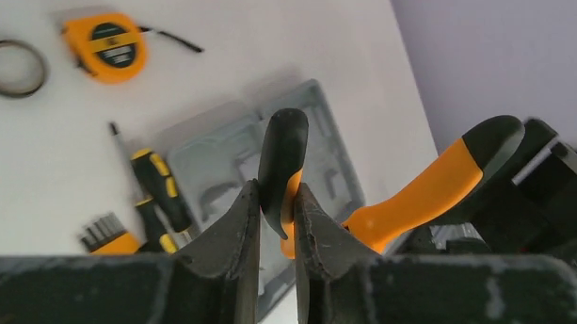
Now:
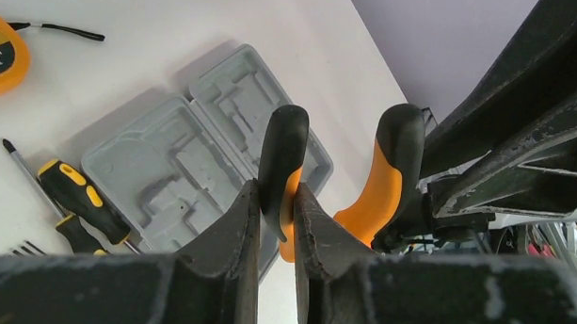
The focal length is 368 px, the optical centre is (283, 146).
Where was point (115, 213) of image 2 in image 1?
[182, 205]
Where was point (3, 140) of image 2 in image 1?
[112, 123]
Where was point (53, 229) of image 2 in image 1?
[132, 207]
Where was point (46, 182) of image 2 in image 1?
[137, 166]
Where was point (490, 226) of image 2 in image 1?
hidden
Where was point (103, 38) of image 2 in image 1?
[201, 51]
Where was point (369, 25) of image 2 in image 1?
[418, 80]
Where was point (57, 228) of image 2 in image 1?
[137, 207]
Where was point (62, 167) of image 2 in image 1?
[152, 156]
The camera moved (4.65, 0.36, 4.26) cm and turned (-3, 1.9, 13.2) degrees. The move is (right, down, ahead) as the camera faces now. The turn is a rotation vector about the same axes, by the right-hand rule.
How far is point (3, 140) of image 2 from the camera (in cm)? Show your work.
Match in image 1: (112, 123)
Lens distortion: small
Without the rotation = (112, 123) rotated by (3, -1.9, -13.2) degrees = (94, 145)
Parallax in x = 94 − 3 = 91 px
Pixels from centre = 94 − 283 = -189 px
Depth = (focal length × move right − pixels from centre × move ahead) / parallax = (368 × 4.65 − (-189) × 4.26) / 91 = (1711.2 − (-805.14)) / 91 = 2516.34 / 91 = 27.7 cm
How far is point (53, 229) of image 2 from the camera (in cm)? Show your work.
Match in image 1: (132, 207)
Lens distortion: small
Without the rotation = (132, 207) rotated by (3, -1.9, -13.2) degrees = (135, 222)
Parallax in x = 135 − 53 = 82 px
Pixels from centre = 135 − 283 = -148 px
Depth = (focal length × move right − pixels from centre × move ahead) / parallax = (368 × 4.65 − (-148) × 4.26) / 82 = (1711.2 − (-630.48)) / 82 = 2341.68 / 82 = 28.6 cm
